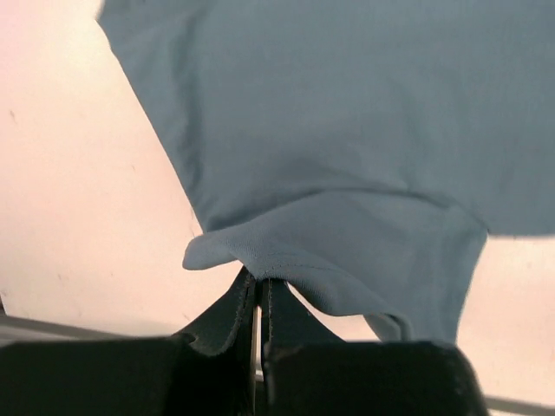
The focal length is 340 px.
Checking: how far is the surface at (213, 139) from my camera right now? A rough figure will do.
I'd estimate 270 mm.
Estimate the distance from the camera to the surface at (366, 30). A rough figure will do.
Somewhere near 225 mm.
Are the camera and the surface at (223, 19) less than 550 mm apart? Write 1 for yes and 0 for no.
1
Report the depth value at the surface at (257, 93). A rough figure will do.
The surface at (257, 93) sits about 251 mm away.
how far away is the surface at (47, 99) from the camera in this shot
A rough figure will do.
300 mm or so.
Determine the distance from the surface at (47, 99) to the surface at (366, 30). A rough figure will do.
Somewhere around 279 mm.
